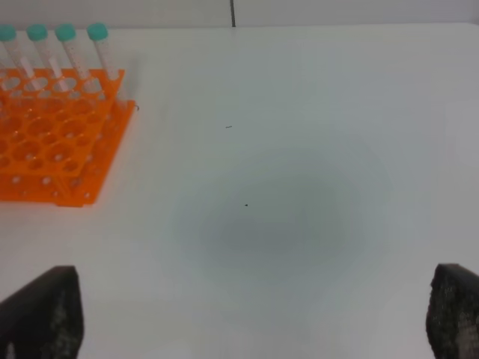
1. What lateral offset do the fingertips have to make up to be aligned with the orange test tube rack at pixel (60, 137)? Reply in plain English.
Roughly 0.192 m to the left for the orange test tube rack.
2. How far into the scene is the orange test tube rack, counting from the camera? Answer in a sentence.
I'd say 0.484 m.
3. Where is the teal-green cap at pixel (97, 30) vertically relative to where my hand is pointing, in the wrist camera image? Answer in a sentence.
Moving 0.040 m up aligns it.
4. How big is the sideways gap from the hand to the teal-green cap at pixel (97, 30), and which way? Tell me briefly.
0.148 m to the left, approximately.
5. Along the approach direction, how far is the teal-green cap at pixel (97, 30) past the fingertips? Tell me briefly.
Looks like 0.396 m.
